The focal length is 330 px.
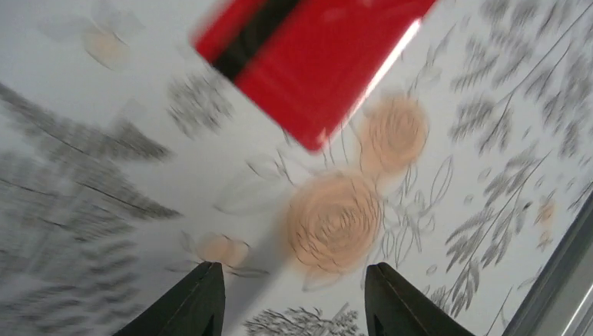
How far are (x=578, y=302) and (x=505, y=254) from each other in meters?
0.072

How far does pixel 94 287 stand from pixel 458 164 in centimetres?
13.9

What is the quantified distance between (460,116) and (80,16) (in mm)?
134

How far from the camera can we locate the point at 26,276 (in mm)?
90

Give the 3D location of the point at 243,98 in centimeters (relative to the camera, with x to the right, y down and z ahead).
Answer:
(-1.6, -2.2, 10.2)

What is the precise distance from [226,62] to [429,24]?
0.076 m

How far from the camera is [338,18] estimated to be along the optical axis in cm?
10.9

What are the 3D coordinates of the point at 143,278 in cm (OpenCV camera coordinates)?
(-4.7, 3.4, 10.1)

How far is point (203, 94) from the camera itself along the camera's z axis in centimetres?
9.8

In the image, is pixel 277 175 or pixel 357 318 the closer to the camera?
pixel 277 175

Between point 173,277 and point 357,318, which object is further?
point 357,318

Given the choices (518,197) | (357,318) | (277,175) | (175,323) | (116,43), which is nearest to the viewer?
(175,323)

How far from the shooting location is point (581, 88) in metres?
0.158

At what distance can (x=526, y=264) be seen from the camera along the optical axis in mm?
167

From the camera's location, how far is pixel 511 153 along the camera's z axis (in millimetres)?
149

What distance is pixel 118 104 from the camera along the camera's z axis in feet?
0.297

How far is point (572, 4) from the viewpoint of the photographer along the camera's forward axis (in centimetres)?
14.6

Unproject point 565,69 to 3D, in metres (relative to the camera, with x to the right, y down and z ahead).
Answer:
(0.124, -0.045, 0.152)

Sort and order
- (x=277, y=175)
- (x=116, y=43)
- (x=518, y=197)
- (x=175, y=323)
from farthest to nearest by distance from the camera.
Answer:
(x=518, y=197)
(x=277, y=175)
(x=116, y=43)
(x=175, y=323)

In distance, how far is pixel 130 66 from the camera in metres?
0.090

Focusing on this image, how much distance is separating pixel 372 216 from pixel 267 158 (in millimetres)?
48

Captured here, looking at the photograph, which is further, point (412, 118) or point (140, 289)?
point (412, 118)
